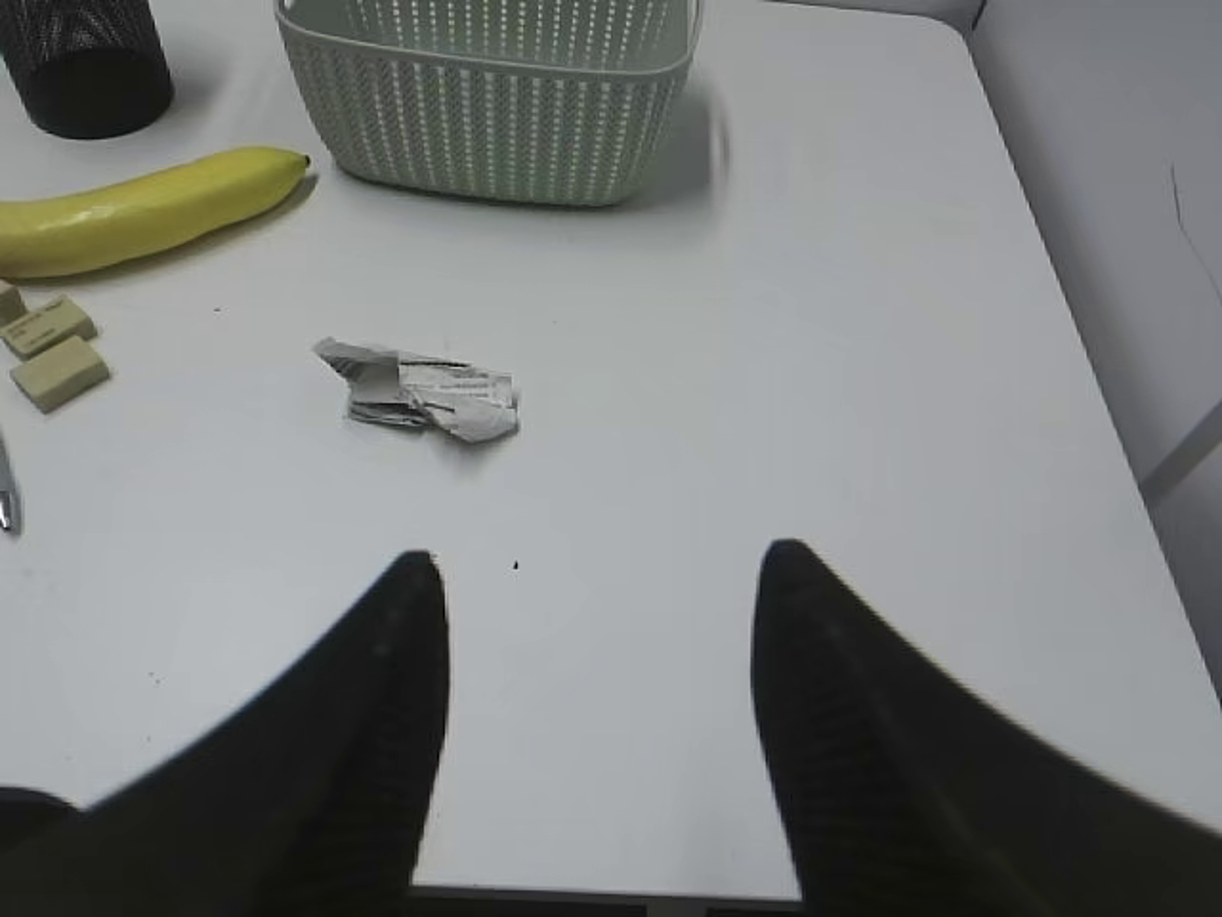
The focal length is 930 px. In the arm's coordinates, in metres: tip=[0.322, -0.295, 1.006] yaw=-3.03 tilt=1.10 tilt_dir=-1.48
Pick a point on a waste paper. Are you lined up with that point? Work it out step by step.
Waste paper: at (419, 392)
Where the gripper would land if lowered vertically: below the picture
Error right in the picture ≈ -0.068 m
Error up in the picture ≈ 0.210 m
Picture right, in the arm's axes = (cos(yaw), sin(yaw)) = (cos(-3.03), sin(-3.03)) = (-0.994, -0.111)
Picture up, in the arm's axes = (-sin(yaw), cos(yaw)) = (0.111, -0.994)
Move = error right × picture right + error up × picture up = -0.068 × (-0.994, -0.111) + 0.210 × (0.111, -0.994) = (0.091, -0.201) m
Goal = tip + move = (0.322, -0.295) + (0.091, -0.201) = (0.413, -0.496) m
Distance to move = √(0.091² + (-0.201)²) = 0.221 m
Lined up (within 0.02 m)? 0.221 ≥ 0.02, so no
